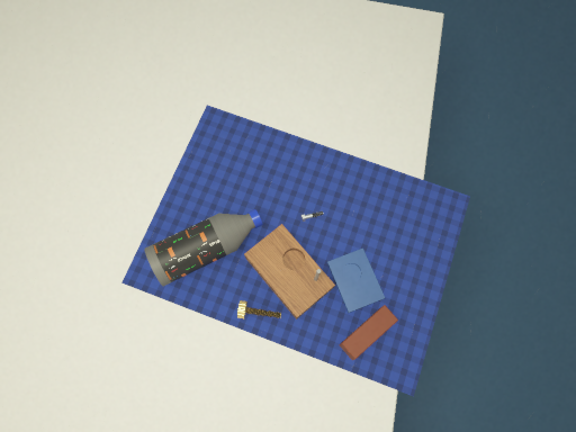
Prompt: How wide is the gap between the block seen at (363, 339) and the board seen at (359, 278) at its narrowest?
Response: 0.011 metres

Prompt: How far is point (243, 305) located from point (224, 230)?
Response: 0.126 metres

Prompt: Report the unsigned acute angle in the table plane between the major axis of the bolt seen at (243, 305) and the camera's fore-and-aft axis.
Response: 84 deg

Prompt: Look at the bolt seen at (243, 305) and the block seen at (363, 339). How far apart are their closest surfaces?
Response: 0.103 metres

